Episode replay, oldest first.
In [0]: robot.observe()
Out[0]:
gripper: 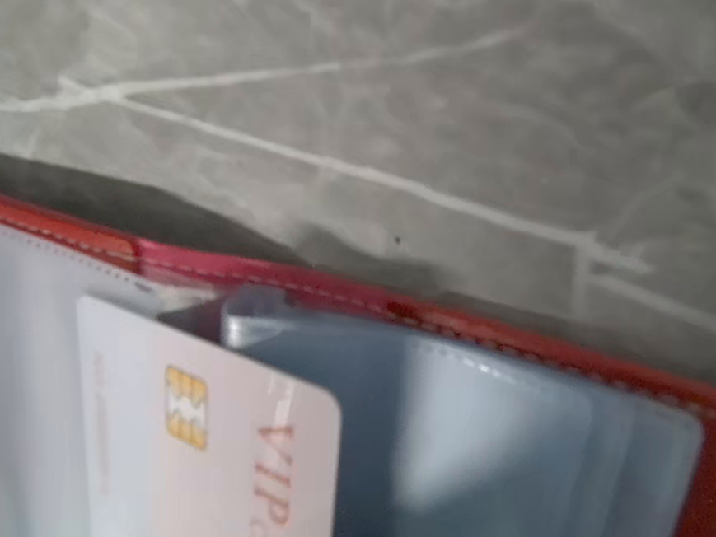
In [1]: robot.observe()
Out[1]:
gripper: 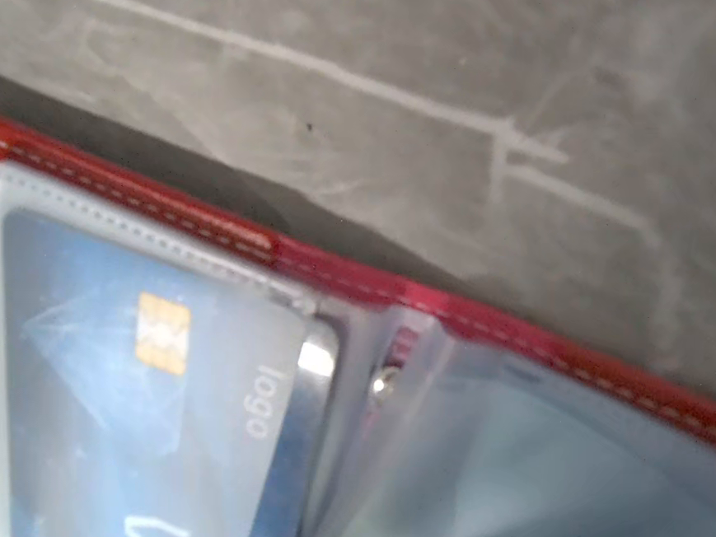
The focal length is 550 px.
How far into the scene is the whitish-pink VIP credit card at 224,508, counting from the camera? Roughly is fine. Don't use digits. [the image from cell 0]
Nine centimetres
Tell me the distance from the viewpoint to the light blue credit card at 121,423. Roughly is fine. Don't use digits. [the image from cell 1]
Ten centimetres
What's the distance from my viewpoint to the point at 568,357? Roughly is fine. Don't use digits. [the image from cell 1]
Eight centimetres
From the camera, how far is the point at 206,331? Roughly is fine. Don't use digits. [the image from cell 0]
Nine centimetres
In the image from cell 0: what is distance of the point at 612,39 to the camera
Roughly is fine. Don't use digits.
Seven centimetres
